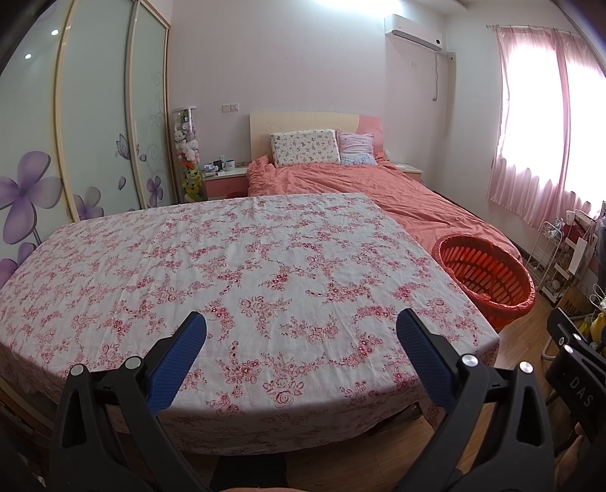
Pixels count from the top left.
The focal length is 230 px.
the point at (270, 275) vs the point at (153, 87) closest: The point at (270, 275).
closer to camera (the point at (116, 276) vs the point at (286, 227)): The point at (116, 276).
farther one between the point at (343, 363) and the point at (197, 187): The point at (197, 187).
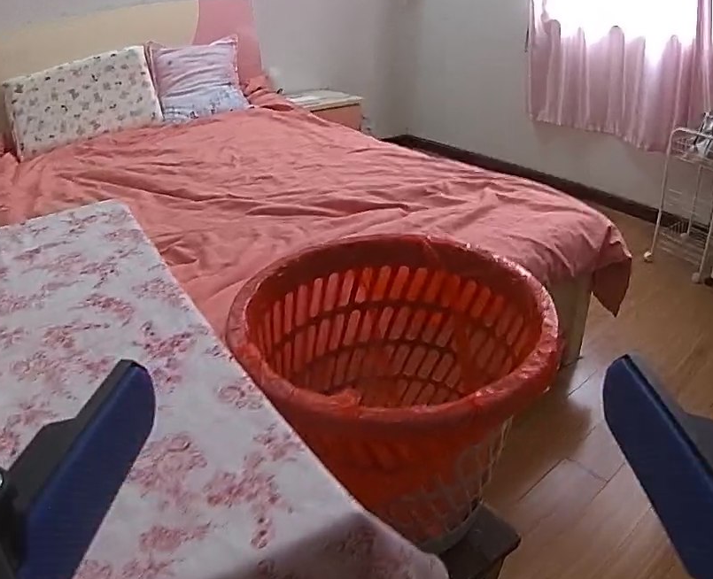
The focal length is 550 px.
the point at (690, 335) vs the point at (492, 456) closest: The point at (492, 456).
closer to camera (the point at (94, 68) vs the point at (431, 217)): The point at (431, 217).
farther one between the point at (69, 264) and the point at (705, 506): The point at (69, 264).
